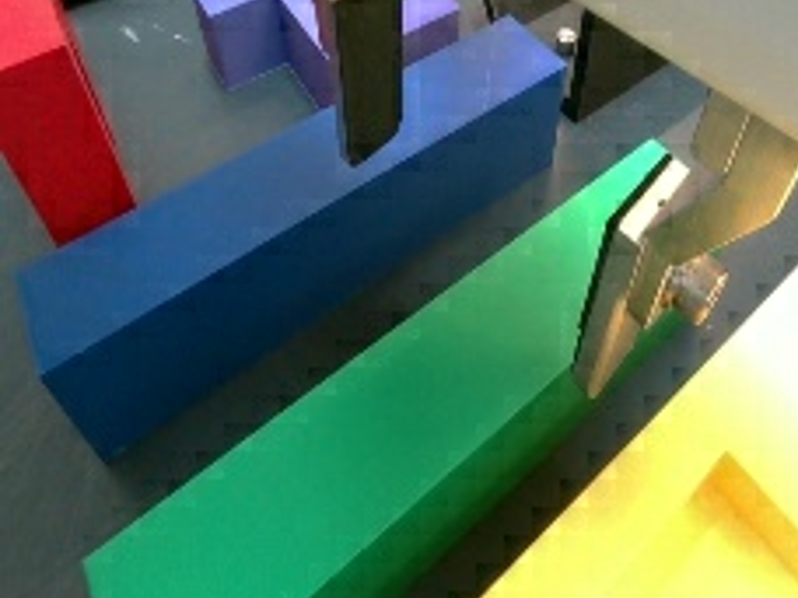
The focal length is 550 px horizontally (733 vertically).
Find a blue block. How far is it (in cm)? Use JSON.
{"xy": [138, 319], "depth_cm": 15.9}
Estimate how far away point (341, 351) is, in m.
0.199
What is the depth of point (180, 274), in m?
0.167
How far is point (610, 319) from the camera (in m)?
0.116
